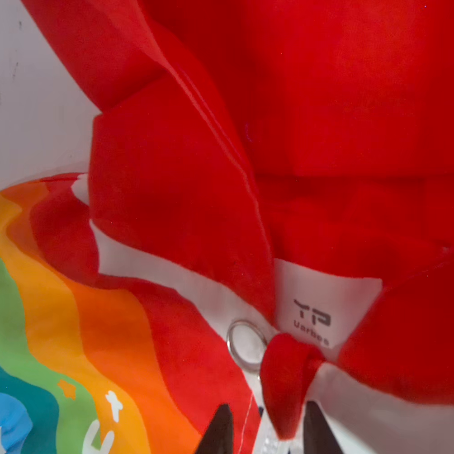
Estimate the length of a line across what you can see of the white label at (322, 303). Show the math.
Physical span ~ 2.7 cm
Endpoints: (314, 344), (328, 274)
Apparent span = sqrt((328 - 314)**2 + (344 - 274)**2) = 71 px
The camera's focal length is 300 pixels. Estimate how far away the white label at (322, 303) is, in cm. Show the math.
Distance from the camera = focal length * physical span / apparent span = 300 * 2.7 / 71 = 11.4 cm
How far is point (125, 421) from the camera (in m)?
0.166
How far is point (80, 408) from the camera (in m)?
0.180
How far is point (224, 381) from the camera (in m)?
0.139
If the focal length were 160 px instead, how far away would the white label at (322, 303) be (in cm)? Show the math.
Distance from the camera = focal length * physical span / apparent span = 160 * 2.7 / 71 = 6.1 cm
